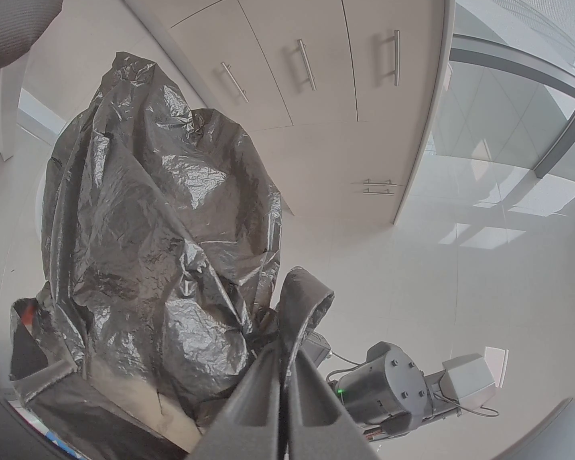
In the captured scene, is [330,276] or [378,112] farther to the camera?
[330,276]

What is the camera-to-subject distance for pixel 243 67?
0.505 meters

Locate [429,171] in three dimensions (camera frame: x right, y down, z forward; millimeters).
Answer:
(1008, -421, 1283)

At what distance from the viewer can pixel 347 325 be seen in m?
1.076

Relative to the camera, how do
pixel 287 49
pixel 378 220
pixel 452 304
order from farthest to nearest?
pixel 378 220 > pixel 452 304 > pixel 287 49

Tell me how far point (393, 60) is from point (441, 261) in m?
1.086

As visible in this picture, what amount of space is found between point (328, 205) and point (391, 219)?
1.316ft

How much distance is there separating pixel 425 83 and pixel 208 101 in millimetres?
734

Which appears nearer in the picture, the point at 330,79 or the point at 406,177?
the point at 330,79

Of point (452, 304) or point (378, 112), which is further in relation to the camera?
point (452, 304)

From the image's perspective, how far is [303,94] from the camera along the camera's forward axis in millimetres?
569

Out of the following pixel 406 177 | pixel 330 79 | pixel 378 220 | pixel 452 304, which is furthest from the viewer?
pixel 378 220

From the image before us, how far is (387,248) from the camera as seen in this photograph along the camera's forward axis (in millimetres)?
1179

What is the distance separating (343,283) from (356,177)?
0.615 m

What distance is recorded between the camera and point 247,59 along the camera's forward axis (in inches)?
18.92

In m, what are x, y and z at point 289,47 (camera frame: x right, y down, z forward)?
(0.010, -0.469, 0.431)

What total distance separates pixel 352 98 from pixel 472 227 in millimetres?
1151

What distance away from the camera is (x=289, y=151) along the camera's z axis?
2.750ft

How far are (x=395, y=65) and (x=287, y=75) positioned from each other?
11.38 inches

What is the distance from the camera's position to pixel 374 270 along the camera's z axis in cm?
115.7

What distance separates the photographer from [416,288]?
40.80 inches

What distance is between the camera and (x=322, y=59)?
0.450 meters

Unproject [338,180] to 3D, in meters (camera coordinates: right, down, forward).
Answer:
(0.242, -0.234, 0.962)
